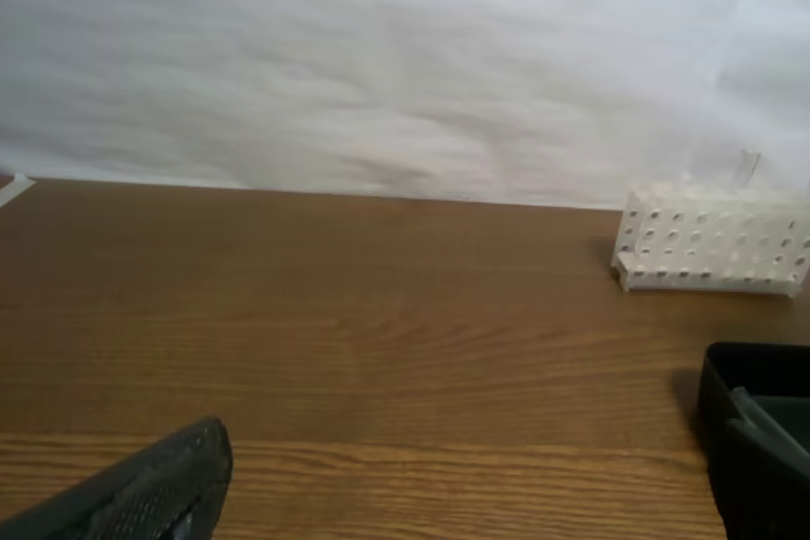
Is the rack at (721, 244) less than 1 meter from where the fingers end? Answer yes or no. Yes
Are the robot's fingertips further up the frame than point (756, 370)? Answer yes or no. No
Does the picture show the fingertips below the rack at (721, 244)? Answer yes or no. Yes
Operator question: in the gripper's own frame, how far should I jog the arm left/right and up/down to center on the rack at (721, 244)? Right by 8.9 inches, down by 4.3 inches
